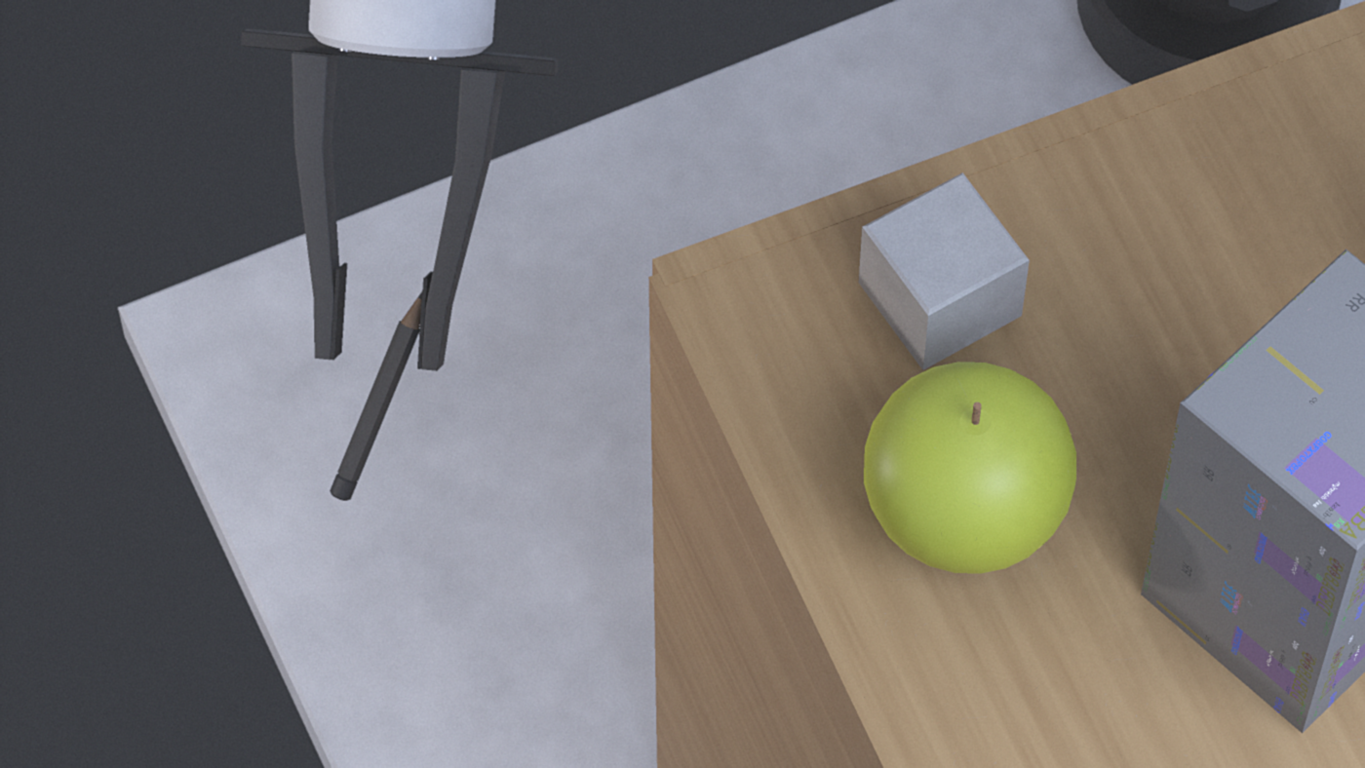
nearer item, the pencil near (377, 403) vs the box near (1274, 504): The box
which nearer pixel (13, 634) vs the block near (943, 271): The block near (943, 271)
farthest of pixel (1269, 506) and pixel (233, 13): Pixel (233, 13)
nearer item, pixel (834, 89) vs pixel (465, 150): Pixel (465, 150)
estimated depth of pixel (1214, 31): 1.91 m
